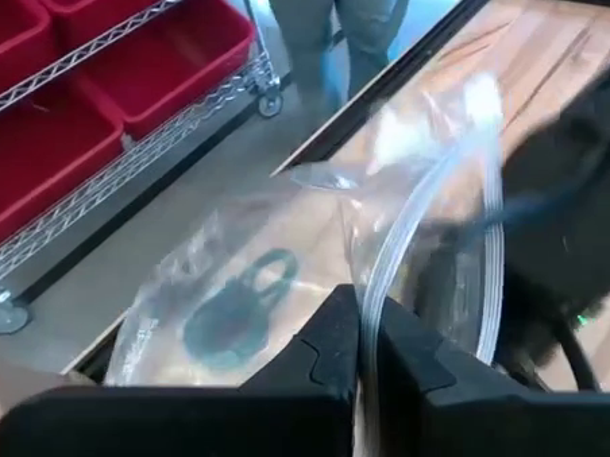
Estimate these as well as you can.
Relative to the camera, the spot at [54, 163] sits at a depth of 136.7 centimeters.
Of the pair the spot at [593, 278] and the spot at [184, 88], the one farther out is the spot at [184, 88].
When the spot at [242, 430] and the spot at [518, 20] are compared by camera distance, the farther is the spot at [518, 20].
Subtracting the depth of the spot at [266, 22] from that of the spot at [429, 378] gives -167.8 centimeters.
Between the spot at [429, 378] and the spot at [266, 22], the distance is 188.6 centimeters.
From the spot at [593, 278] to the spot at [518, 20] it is 55.5 centimeters.
